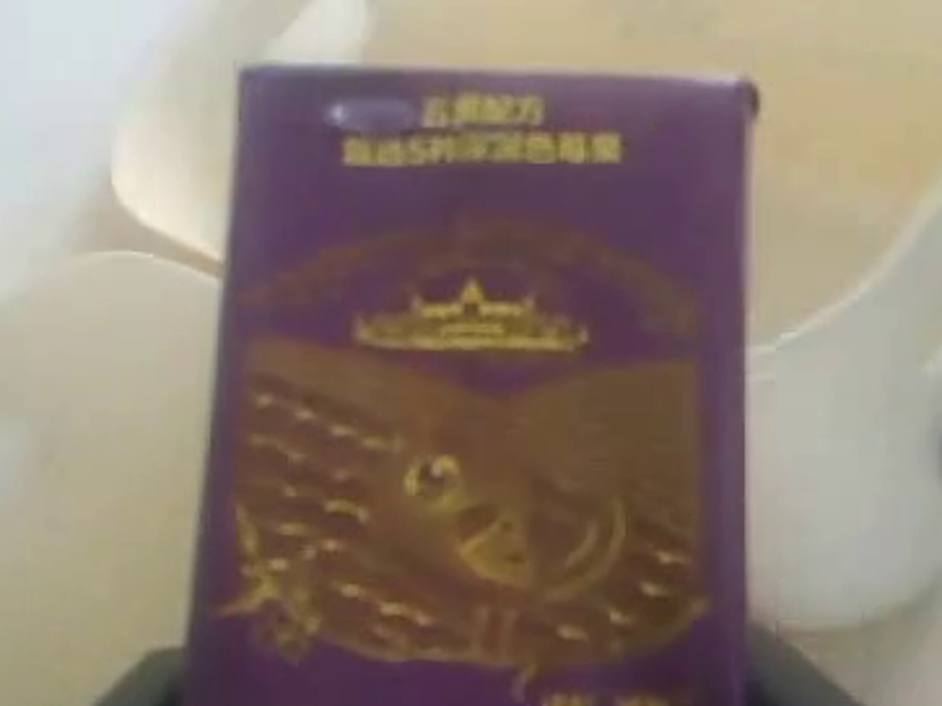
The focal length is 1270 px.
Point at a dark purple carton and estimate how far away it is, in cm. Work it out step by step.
Pixel: (463, 663)
Endpoints: (199, 560), (743, 582)
Span in pixels = sqrt((743 - 199)^2 + (582 - 560)^2) = 544 px
Actual span: about 4.5 cm
Distance from the camera = focal length * actual span / span in pixels = 1270 * 4.5 / 544 = 10.5 cm
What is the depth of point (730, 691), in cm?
10.2
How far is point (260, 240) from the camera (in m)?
0.111
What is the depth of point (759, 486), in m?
0.268
